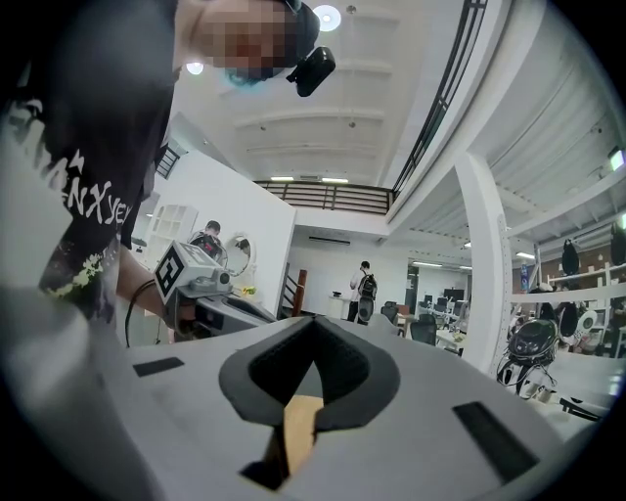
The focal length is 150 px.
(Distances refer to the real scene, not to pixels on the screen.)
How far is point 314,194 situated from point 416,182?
102.80 inches

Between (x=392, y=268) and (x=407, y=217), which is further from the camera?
(x=392, y=268)

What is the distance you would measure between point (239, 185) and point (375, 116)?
4.528 metres

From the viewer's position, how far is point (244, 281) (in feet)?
6.132

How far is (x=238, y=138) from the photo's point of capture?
517.1 centimetres

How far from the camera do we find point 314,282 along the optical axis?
455.5 centimetres

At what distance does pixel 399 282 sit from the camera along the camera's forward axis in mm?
4042

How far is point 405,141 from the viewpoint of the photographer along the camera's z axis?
12.082 ft

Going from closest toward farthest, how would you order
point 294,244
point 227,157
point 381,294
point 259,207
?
1. point 259,207
2. point 381,294
3. point 294,244
4. point 227,157

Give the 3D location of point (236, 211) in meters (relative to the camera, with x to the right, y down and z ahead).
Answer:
(-1.208, -0.534, 2.106)

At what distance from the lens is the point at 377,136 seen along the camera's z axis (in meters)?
4.223

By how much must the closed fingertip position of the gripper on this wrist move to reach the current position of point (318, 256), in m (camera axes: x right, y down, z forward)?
(0.124, 0.275, 4.594)

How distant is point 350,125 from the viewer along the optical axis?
13.362 ft

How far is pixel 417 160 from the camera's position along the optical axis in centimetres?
222.8

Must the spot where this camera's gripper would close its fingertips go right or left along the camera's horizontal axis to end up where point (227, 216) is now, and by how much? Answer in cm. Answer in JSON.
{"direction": "left", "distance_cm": 135.8}

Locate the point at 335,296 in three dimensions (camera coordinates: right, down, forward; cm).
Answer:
(57.2, 142.3, 404.8)

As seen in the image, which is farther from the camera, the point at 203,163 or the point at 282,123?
the point at 282,123

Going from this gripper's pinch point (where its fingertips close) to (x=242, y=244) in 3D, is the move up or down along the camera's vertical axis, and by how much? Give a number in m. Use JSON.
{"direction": "up", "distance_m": 0.087}

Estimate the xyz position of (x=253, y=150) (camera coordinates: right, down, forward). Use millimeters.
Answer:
(-2773, -4393, 5817)

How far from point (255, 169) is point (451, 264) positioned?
10097 millimetres

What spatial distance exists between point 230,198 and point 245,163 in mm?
6083

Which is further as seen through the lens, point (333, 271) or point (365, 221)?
point (333, 271)

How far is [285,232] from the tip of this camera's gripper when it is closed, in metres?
1.935

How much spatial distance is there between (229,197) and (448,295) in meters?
7.616

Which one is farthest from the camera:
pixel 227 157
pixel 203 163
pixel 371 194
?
pixel 227 157

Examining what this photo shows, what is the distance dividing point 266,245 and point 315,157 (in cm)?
551.3

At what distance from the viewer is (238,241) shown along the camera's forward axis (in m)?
2.010
